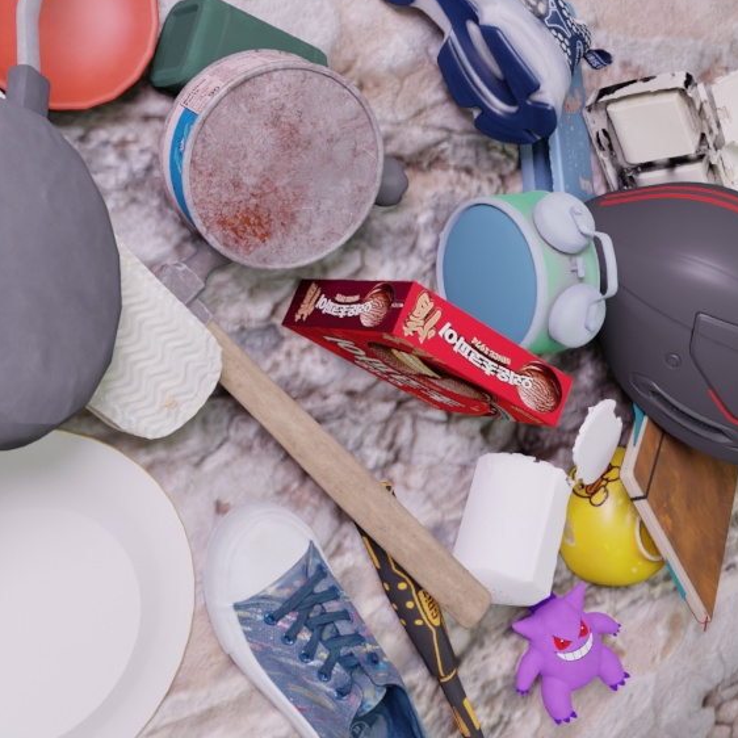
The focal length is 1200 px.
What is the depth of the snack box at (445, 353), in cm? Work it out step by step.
Edges: (300, 280), (559, 419)
Physical size ≈ 20.2 cm
Size in the image = sqrt((559 - 300)^2 + (419 - 280)^2) = 294 px
Depth = focal length * physical size / size in the image = 1200 * 20.2 / 294 = 82.4 cm
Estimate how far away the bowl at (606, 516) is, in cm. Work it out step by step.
Edges: (572, 474), (614, 587)
Physical size ≈ 10.1 cm
Size in the image = sqrt((614 - 572)^2 + (587 - 474)^2) = 121 px
Depth = focal length * physical size / size in the image = 1200 * 10.1 / 121 = 100.2 cm
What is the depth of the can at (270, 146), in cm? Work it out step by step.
Edges: (158, 156), (384, 156)
Physical size ≈ 13.9 cm
Size in the image = 384 - 158 = 226 px
Depth = focal length * physical size / size in the image = 1200 * 13.9 / 226 = 73.8 cm
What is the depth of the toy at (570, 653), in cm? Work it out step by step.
Edges: (517, 692), (619, 623)
Physical size ≈ 9.9 cm
Size in the image = sqrt((619 - 517)^2 + (692 - 623)^2) = 123 px
Depth = focal length * physical size / size in the image = 1200 * 9.9 / 123 = 96.6 cm
